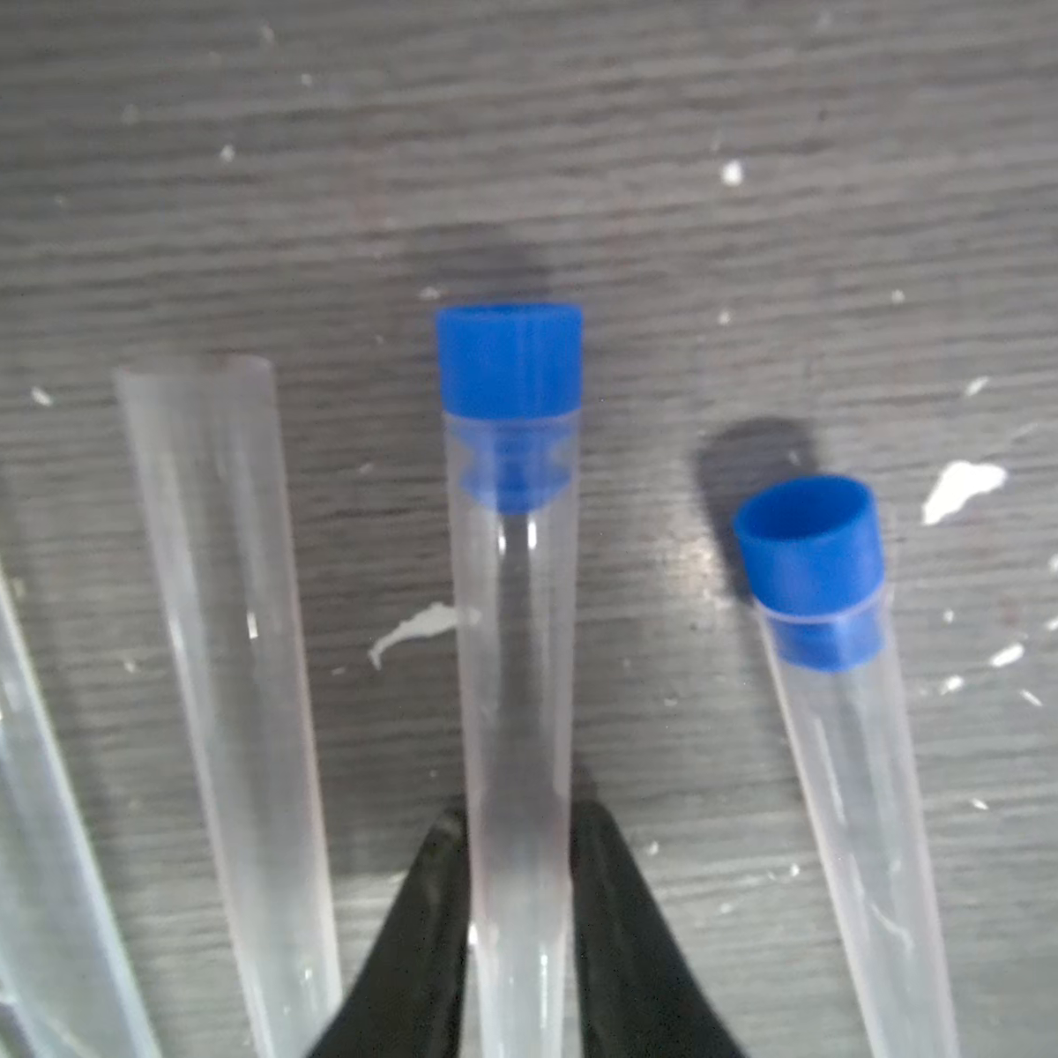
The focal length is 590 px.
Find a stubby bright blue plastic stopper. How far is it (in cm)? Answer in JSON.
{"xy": [805, 526], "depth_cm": 7.0}
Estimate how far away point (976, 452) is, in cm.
7.8
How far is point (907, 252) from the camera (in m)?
0.069
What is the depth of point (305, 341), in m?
0.070
